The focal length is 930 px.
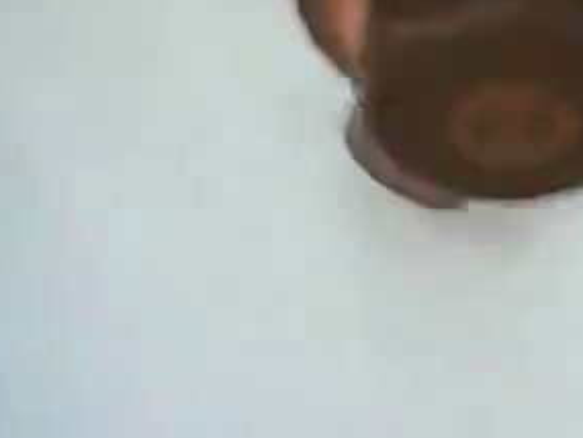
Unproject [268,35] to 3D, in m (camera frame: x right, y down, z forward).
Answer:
(-0.005, -0.041, 0.204)

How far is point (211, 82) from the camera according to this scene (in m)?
0.209

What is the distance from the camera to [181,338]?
240 mm

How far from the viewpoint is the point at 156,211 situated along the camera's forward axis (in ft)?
0.735

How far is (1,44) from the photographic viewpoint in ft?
0.673

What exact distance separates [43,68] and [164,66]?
2.8cm

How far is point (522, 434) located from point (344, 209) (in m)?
0.079

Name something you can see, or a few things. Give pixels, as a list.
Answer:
- bolt (508,44)

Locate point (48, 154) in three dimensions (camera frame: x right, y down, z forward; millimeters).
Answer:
(-58, -15, 217)

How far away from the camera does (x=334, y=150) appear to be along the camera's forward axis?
0.709 ft

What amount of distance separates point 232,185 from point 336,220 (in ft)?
0.087

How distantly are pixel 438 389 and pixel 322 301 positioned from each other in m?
0.039

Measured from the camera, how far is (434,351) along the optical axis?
240 millimetres

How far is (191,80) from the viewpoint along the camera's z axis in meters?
0.209

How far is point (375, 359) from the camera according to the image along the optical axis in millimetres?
242
